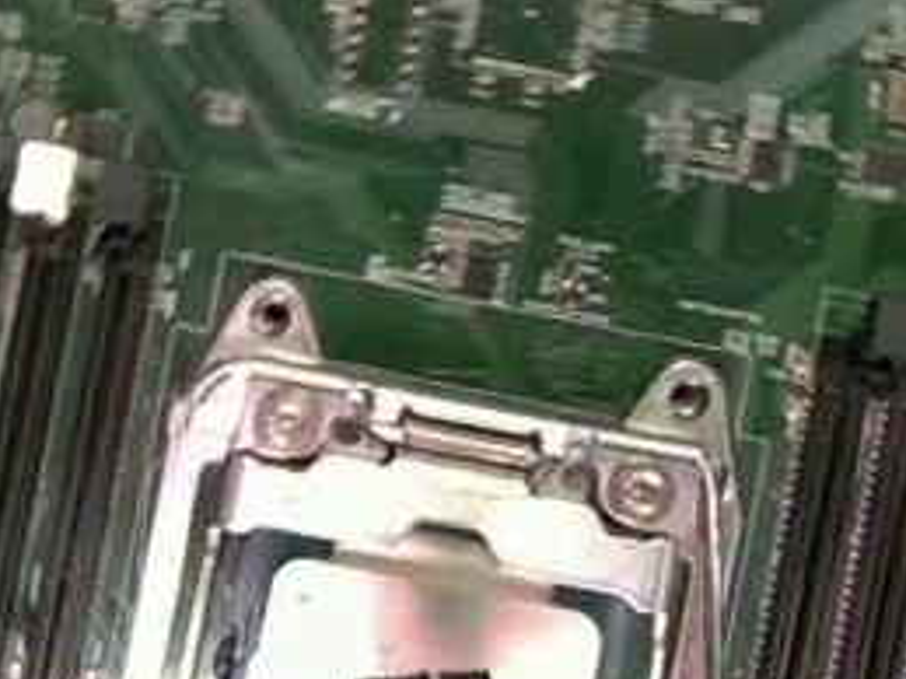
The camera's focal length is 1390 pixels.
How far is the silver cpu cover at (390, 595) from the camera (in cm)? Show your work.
True size ≈ 7.6 cm
Opposite edges: (143, 551), (718, 654)
Apparent size = √((718 − 143)² + (654 − 551)²) = 584 px
Depth = focal length × true size ÷ apparent size = 1390 × 7.6 ÷ 584 = 18.1 cm
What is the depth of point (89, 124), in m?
0.18
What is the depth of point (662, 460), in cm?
17.8
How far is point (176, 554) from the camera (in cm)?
18.1
